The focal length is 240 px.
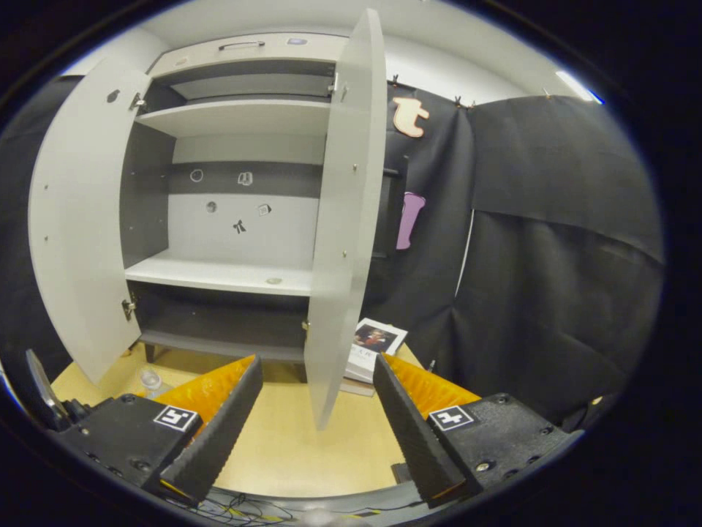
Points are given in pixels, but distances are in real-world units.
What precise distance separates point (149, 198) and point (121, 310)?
0.35 metres

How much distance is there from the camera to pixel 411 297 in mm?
1157

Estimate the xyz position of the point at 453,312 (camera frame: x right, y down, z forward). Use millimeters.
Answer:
(561, 293, 1164)

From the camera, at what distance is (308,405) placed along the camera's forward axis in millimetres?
477

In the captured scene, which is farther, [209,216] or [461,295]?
[461,295]

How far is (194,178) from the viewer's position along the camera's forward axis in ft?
1.80

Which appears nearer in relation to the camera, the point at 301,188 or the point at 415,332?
the point at 301,188

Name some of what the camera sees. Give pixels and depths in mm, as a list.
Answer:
- picture cover (374,342): 700 mm
- small round disc (274,280): 494 mm

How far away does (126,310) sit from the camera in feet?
1.19

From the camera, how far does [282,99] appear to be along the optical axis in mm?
578

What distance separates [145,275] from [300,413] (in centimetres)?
52.5

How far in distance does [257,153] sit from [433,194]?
806 mm

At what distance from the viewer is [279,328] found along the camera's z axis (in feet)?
2.16

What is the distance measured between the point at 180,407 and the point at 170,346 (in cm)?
59.3

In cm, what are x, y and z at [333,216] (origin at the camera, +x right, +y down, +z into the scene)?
(-2.2, -7.3, 31.4)

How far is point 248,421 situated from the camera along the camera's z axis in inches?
15.33

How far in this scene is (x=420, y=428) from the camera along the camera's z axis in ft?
0.22

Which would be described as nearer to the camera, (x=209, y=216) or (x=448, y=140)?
(x=209, y=216)
